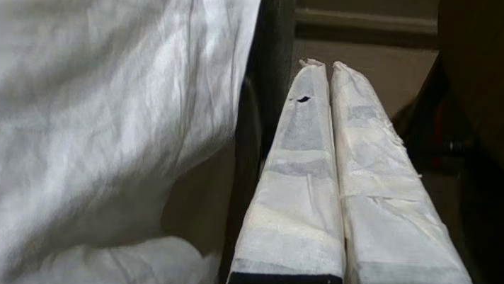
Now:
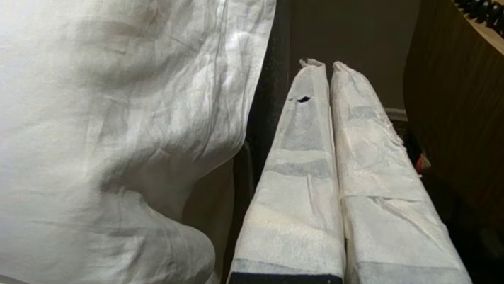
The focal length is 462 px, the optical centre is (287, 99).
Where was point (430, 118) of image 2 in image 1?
[477, 70]
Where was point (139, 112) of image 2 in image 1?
[68, 133]
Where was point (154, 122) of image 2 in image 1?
[93, 144]
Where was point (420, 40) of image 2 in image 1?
out of view
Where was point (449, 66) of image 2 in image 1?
out of view
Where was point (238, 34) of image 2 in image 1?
out of view
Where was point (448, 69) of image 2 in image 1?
out of view
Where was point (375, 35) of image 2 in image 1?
out of view
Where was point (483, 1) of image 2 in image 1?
out of view
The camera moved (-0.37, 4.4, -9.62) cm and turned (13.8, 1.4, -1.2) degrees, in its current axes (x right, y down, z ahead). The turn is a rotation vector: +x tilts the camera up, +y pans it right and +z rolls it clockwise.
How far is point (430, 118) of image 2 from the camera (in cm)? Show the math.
Same point in image 1: (477, 70)
Lens distortion: small
Without the rotation = (477, 70) rotated by (-13.8, -1.4, 1.2) degrees = (466, 186)
Parallax in y = 186 - 118 = 68 px
Pixels from centre = 186 - 99 = 87 px
Depth = (focal length · move down - pixels from centre · move ahead) / parallax = (462 · 4.4 - 87 · (-9.62)) / 68 = (2032.8 - (-836.94)) / 68 = 2869.74 / 68 = 42.2 cm
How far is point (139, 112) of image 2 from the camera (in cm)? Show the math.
Same point in image 1: (68, 133)
Lens distortion: small
Without the rotation = (68, 133) rotated by (-13.8, -1.4, 1.2) degrees = (41, 245)
Parallax in y = 245 - 112 = 133 px
Pixels from centre = 245 - 99 = 146 px
Depth = (focal length · move down - pixels from centre · move ahead) / parallax = (462 · 4.4 - 146 · (-9.62)) / 133 = (2032.8 - (-1404.52)) / 133 = 3437.32 / 133 = 25.8 cm
